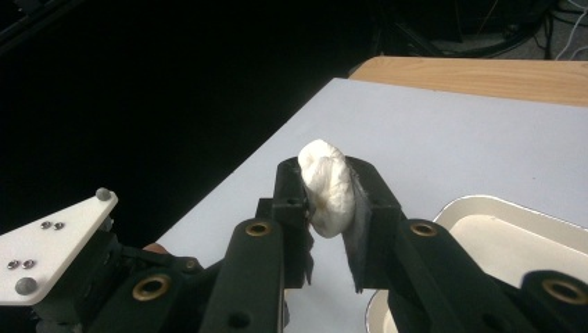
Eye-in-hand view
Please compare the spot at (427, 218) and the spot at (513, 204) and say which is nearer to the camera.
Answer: the spot at (513, 204)
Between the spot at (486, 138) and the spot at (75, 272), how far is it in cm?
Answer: roughly 34.7 centimeters
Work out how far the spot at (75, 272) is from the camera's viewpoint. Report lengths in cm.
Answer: roughly 14.2 centimeters
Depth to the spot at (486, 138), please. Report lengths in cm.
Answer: roughly 30.2 centimeters
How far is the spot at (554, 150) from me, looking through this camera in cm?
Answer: roughly 26.0 centimeters
